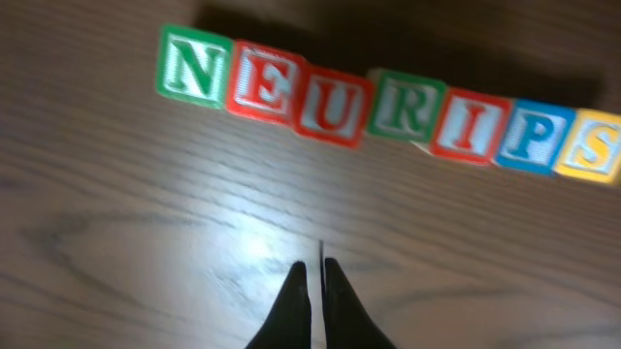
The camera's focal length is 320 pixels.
Suppose the fingers open to 60 mm. Is the red-faced cube at pixel x=331, y=117 too wide to slip between them? (Y/N)
N.
State whether the green-faced cube at pixel x=195, y=51 lies to the right or left of the red-faced cube at pixel x=331, y=117 as seen in the image.
left
Given that the yellow cube at pixel x=589, y=159 won't move, must the red-faced cube at pixel x=331, y=117 go left or right to reach it?
right
To get to the yellow cube at pixel x=589, y=159, does the green-faced cube at pixel x=195, y=51 need to travel up or down in the frame?
down
Is the green-faced cube at pixel x=195, y=51 narrower than a width of 18 mm? (Y/N)
N.
The green-faced cube at pixel x=195, y=51 remains still. In the picture, must the red-faced cube at pixel x=331, y=117 travel down or up to get to it?
up
